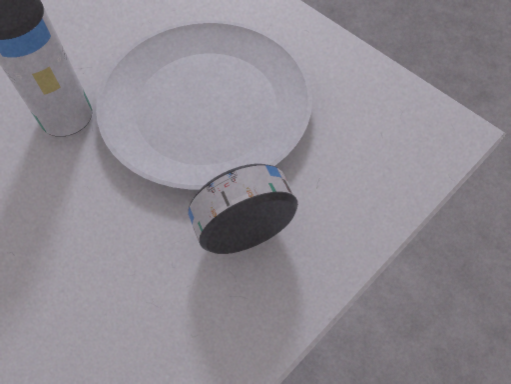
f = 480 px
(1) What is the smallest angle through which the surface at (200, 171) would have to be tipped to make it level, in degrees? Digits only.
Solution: 22
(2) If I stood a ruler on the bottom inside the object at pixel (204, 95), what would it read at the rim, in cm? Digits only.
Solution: 1.5
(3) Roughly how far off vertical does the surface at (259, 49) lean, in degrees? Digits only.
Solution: 65
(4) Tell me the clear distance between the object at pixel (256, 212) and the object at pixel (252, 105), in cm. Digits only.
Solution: 2.1
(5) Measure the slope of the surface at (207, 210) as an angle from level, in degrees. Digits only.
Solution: 45
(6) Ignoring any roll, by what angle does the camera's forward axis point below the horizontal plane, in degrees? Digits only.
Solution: 61
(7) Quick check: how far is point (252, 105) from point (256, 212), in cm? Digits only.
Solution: 16.8
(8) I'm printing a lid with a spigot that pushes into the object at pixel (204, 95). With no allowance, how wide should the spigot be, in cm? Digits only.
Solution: 20.5
